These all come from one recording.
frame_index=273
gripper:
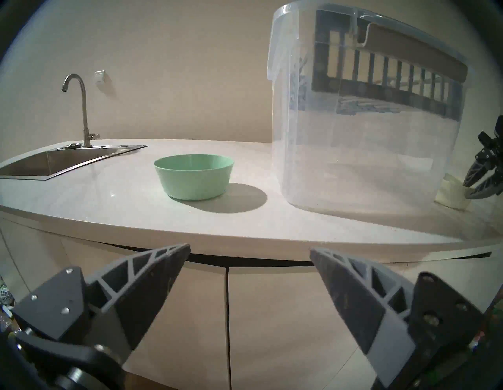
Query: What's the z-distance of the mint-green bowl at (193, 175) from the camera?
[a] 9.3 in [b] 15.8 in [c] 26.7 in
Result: [a]
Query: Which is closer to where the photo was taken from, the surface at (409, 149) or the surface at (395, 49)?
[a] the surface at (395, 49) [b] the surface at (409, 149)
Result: [a]
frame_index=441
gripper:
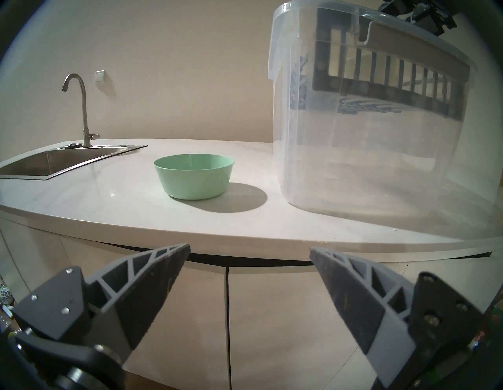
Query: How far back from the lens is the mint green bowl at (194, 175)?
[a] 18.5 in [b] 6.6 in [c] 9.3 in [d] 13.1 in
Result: [c]
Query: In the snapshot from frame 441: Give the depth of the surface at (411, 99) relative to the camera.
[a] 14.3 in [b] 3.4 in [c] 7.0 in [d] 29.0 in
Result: [c]
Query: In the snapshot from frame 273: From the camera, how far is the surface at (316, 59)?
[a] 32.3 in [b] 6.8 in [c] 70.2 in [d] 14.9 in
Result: [b]
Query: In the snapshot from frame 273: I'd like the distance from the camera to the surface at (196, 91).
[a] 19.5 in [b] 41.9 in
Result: [b]
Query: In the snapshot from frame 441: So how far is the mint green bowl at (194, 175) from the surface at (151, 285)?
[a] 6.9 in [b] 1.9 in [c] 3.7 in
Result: [a]
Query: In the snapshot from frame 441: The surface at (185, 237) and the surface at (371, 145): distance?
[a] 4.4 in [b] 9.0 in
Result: [b]
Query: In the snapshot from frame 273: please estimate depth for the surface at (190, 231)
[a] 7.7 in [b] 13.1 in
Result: [a]
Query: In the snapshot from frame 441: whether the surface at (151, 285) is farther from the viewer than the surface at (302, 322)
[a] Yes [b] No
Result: [b]
